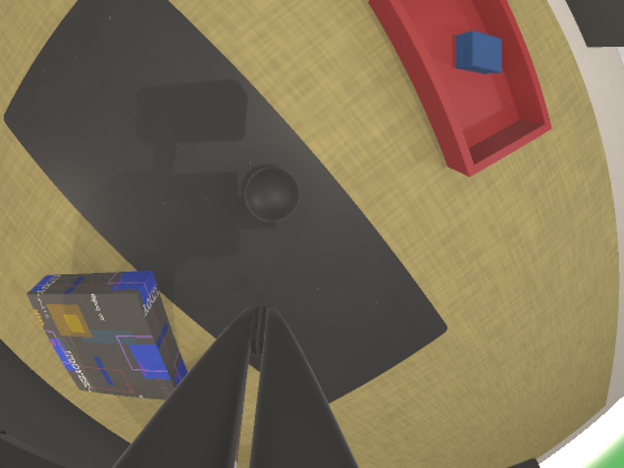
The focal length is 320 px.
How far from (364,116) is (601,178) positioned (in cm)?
32.9

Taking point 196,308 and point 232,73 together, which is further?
point 196,308

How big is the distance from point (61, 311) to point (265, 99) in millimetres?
287

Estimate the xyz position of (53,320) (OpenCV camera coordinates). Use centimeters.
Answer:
(-27.1, 9.3, 25.4)

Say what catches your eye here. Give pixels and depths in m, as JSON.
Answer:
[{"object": "box", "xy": [111, 332], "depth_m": 0.263}, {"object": "cube", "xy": [479, 52], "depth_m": 0.202}, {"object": "tray", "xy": [475, 96], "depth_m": 0.244}]

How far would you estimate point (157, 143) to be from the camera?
24.2 centimetres

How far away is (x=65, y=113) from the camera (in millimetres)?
218

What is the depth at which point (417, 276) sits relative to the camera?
31.3 cm

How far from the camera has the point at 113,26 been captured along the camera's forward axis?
195mm

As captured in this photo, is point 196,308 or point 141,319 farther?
point 196,308

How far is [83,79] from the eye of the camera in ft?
0.688

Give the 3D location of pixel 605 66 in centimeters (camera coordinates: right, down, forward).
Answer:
(135.0, -74.3, 88.7)

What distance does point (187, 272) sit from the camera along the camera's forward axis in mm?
291

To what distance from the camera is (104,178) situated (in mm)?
247

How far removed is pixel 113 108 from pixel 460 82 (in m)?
0.301

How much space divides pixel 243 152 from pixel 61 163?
0.599ft

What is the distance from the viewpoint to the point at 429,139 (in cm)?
26.0

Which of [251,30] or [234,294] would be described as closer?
[251,30]
